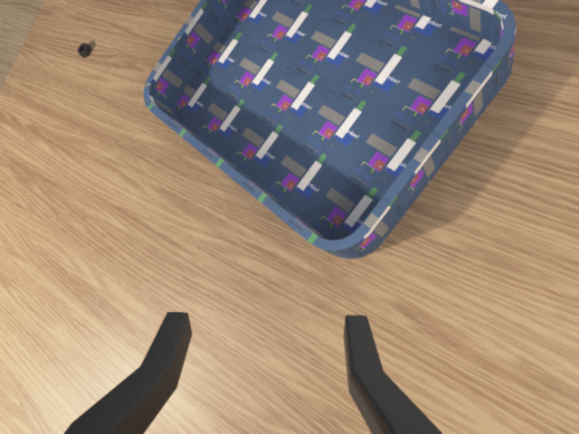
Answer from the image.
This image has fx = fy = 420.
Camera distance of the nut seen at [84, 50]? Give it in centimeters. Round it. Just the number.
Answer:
56
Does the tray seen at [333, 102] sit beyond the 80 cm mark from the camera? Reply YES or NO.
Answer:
NO
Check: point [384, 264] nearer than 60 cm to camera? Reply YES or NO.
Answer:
YES
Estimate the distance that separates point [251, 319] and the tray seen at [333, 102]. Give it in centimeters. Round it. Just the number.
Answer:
21
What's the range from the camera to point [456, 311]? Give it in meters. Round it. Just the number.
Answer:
0.31
